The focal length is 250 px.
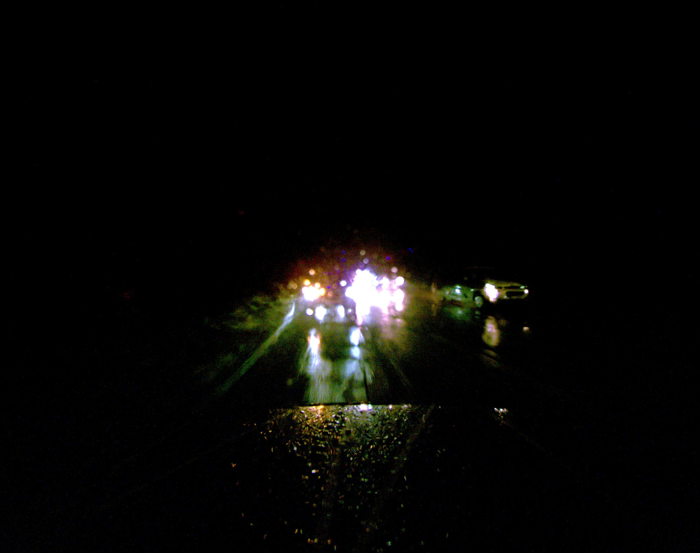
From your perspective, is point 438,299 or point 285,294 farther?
point 285,294

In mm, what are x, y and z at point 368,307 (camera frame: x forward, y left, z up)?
(11144, -782, -1274)

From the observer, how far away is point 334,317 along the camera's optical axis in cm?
834

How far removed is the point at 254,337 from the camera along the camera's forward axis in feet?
18.1

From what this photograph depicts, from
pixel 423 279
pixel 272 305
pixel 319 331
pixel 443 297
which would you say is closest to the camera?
pixel 319 331

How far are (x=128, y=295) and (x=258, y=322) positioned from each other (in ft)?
194

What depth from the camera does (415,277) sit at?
6672cm

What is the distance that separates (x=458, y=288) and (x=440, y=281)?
5.33 ft

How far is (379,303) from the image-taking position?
36.9ft

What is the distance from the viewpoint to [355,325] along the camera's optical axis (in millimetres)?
7667

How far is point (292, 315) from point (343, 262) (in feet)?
9.92

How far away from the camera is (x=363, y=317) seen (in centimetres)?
902

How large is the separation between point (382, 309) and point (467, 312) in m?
3.74

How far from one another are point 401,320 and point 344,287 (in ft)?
8.27

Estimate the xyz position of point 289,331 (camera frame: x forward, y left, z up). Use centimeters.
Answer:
(716, 181, -153)

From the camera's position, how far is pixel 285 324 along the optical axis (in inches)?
300

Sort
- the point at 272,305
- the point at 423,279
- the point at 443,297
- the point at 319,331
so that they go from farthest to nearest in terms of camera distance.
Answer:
1. the point at 423,279
2. the point at 443,297
3. the point at 272,305
4. the point at 319,331

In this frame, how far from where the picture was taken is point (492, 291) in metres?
9.87

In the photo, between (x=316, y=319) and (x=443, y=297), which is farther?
(x=443, y=297)

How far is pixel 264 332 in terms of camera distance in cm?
611

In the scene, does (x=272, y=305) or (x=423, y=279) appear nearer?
(x=272, y=305)

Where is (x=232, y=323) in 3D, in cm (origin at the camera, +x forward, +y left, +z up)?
(725, 350, -131)

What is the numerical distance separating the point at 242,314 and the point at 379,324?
502 centimetres
